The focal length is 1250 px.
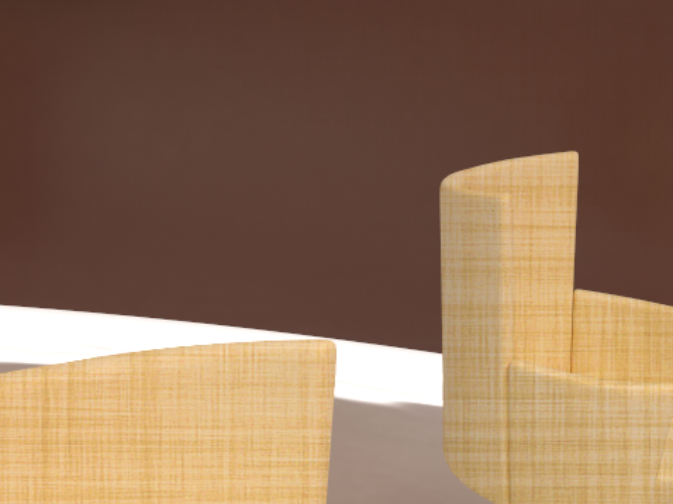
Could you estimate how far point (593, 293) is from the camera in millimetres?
3134

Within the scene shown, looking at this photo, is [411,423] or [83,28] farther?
[83,28]

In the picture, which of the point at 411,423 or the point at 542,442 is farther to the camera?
the point at 411,423

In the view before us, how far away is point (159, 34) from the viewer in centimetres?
430

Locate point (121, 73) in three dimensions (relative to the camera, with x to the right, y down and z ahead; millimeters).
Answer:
(-756, -627, 4343)

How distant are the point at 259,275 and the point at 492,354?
1.99m

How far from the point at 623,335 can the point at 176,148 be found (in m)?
1.89

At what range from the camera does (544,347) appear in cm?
313

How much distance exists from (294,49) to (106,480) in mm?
2981

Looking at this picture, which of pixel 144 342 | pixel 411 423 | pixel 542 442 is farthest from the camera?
pixel 144 342

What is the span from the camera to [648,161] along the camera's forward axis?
4100 mm

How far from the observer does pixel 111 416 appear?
4.73ft

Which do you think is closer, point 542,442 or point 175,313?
point 542,442

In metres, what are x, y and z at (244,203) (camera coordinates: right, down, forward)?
(-0.33, -0.17, 4.42)

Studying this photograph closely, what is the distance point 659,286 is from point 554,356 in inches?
46.0

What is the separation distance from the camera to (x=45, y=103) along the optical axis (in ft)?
14.4

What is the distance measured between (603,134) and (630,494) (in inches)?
71.8

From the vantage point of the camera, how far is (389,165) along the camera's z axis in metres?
4.31

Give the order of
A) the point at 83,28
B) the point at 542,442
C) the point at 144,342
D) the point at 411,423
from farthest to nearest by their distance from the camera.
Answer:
1. the point at 144,342
2. the point at 83,28
3. the point at 411,423
4. the point at 542,442

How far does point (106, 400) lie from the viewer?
143 centimetres

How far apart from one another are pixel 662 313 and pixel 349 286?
1.56 meters

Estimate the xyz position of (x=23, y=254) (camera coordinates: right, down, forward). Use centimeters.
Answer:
(-114, 1, 451)

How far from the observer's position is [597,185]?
4164 millimetres
